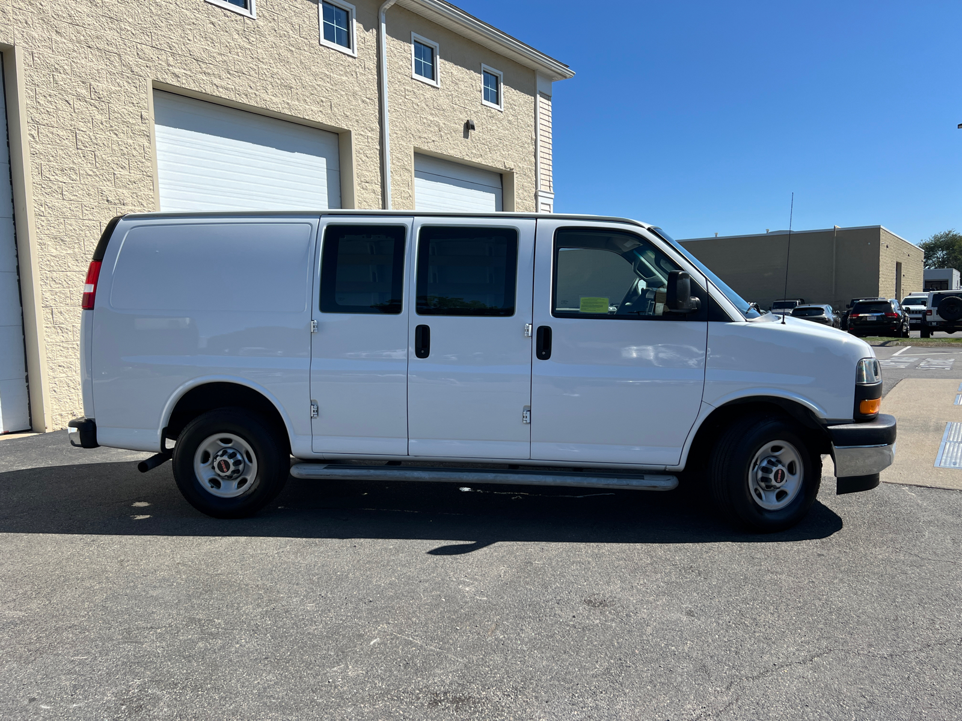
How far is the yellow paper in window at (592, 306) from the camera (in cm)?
457.0
